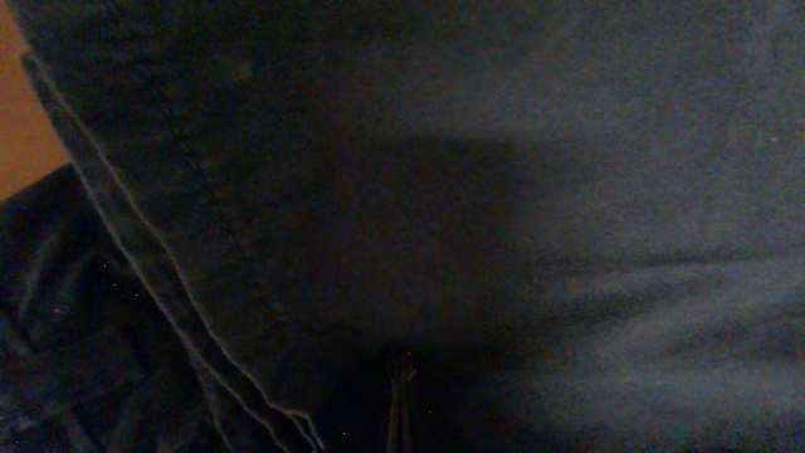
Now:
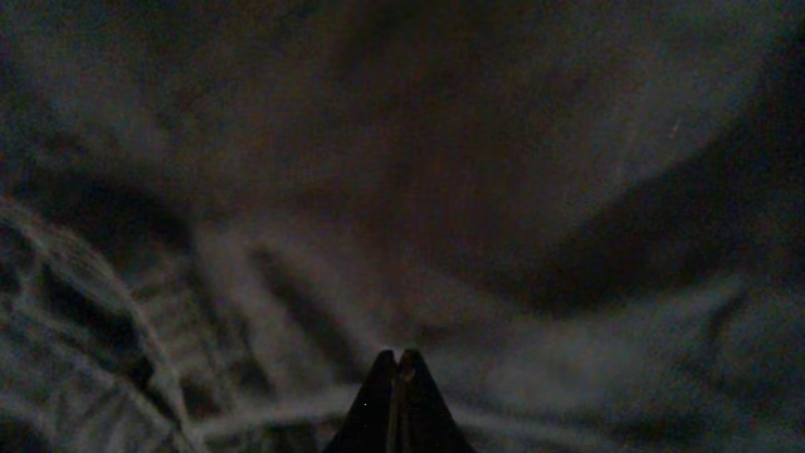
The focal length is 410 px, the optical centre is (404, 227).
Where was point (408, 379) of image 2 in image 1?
on the gripper
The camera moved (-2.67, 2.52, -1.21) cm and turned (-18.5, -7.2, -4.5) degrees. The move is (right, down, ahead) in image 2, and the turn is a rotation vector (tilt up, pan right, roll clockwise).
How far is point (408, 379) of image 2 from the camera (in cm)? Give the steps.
In image 1: it moves with the camera, so can't triangulate
Estimated depth ≈ 7.7 cm
